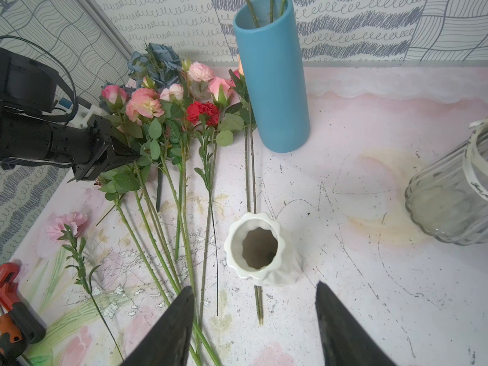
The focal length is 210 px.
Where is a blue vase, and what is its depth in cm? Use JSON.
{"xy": [268, 45], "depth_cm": 23.3}
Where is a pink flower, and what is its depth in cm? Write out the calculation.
Pixel: (201, 73)
Edge pixels: (189, 69), (212, 78)
Size in pixels = √((212 - 189)² + (78 - 69)²) = 25 px
Real size ≈ 5.4 cm
Distance from the camera = focal length · real size / size in pixels = 210 · 5.4 / 25 = 45.4 cm
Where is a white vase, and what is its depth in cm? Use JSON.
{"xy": [272, 273], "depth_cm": 16.2}
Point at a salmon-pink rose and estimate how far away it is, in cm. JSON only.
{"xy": [219, 81], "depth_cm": 46.0}
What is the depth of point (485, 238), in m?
0.235
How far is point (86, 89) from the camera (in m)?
0.620
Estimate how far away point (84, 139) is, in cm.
33.9
